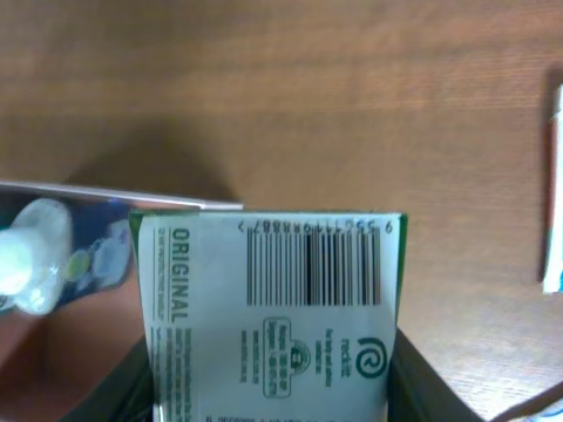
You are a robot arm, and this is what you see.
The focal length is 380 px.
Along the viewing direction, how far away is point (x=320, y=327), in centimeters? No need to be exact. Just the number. 7
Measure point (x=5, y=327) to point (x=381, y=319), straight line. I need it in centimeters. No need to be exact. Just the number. 36
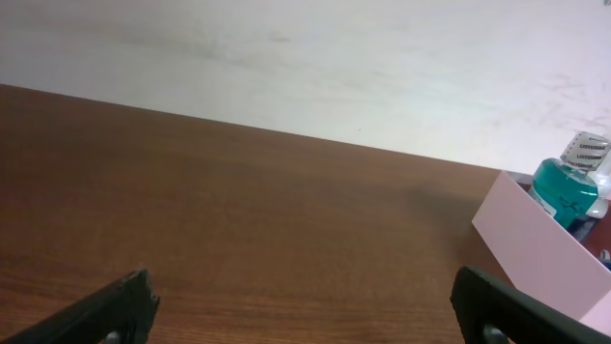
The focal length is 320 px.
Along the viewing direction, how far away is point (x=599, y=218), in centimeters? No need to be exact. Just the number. 34
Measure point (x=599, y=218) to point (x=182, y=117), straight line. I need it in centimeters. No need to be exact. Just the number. 64
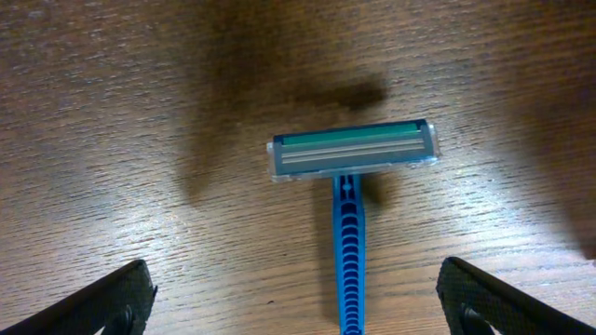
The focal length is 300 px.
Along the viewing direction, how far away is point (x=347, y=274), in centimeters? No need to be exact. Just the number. 11
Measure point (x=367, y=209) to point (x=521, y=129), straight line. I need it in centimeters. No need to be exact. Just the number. 5
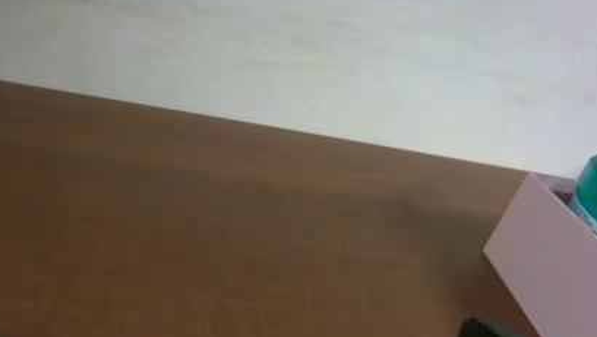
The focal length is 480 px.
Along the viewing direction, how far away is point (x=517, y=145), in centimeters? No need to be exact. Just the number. 70
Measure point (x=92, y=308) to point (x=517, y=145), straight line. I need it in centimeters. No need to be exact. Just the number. 61
